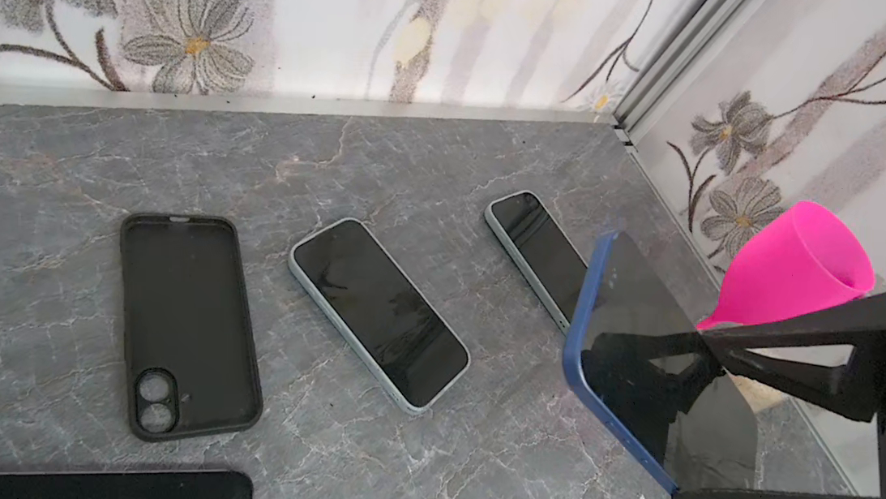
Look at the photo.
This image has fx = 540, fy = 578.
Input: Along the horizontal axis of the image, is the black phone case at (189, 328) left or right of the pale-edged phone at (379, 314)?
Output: left
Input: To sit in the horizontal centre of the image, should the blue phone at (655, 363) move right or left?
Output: left
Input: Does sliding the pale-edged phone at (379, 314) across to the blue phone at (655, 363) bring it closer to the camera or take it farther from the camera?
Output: closer
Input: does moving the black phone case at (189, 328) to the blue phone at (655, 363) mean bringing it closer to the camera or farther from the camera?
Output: closer
